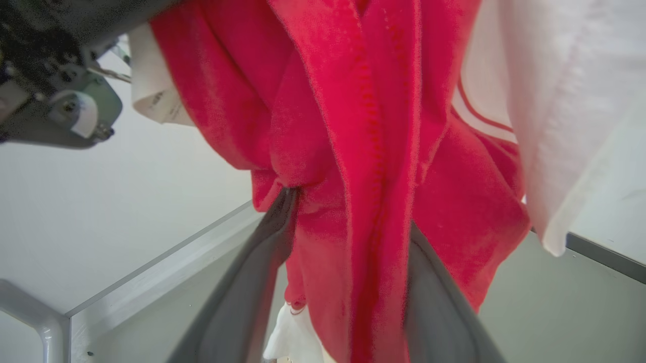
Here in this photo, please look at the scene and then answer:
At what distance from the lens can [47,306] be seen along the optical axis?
570 millimetres

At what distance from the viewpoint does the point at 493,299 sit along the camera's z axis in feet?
1.871

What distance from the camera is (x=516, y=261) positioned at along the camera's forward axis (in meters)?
0.634

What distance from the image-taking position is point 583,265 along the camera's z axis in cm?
58.9

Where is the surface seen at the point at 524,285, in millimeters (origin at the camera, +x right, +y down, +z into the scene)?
(479, 201, 585)

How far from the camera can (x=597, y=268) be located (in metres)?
0.574

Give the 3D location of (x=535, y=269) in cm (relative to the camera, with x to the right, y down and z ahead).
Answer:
(52.9, 17.1, 61.0)

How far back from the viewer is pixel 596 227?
0.528 meters

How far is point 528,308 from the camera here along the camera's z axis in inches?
21.40

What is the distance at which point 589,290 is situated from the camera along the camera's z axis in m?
0.545

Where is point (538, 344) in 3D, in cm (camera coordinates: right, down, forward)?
(43.5, 29.0, 48.6)

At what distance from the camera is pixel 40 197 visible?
492mm
